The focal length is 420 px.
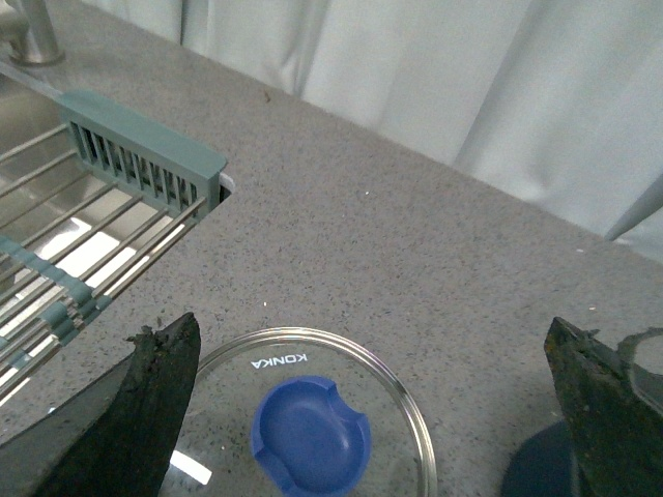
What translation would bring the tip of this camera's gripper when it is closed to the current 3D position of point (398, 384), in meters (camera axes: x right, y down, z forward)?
(0.036, 0.070, 0.181)

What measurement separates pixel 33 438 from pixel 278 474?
0.148m

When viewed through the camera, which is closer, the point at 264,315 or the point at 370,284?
the point at 264,315

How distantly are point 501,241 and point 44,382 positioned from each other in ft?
1.292

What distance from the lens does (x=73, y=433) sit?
0.205 feet

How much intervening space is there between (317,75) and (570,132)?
284mm

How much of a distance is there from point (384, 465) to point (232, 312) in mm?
145

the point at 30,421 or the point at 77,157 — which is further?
the point at 77,157

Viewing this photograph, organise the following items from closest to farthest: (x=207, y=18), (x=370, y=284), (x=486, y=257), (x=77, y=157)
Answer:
(x=370, y=284) < (x=486, y=257) < (x=77, y=157) < (x=207, y=18)

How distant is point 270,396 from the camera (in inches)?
8.20

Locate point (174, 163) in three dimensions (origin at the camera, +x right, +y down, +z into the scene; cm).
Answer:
(-15.0, -8.8, 39.5)

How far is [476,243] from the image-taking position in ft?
1.328

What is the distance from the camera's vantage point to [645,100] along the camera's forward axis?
359 mm

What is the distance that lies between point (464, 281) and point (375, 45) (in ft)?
0.874

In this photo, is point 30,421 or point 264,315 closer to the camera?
point 30,421

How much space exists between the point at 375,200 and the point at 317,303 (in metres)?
0.145

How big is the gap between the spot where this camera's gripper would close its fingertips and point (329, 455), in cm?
12.7

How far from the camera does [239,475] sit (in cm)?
23.0

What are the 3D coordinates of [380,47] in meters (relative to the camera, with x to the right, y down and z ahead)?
(0.053, -0.221, 0.436)

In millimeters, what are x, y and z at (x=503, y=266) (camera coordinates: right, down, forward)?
(164, 11, 392)

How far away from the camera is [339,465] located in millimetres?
197

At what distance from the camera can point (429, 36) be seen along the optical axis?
15.98 inches

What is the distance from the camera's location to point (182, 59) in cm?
53.0

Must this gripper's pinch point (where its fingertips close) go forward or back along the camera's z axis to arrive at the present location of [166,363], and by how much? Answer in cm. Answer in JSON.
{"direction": "back", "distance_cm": 2.1}

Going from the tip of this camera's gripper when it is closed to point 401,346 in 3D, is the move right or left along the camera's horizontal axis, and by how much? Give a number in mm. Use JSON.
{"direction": "right", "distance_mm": 42}

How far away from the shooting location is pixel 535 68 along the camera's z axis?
0.396 meters

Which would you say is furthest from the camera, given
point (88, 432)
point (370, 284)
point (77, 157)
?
point (77, 157)
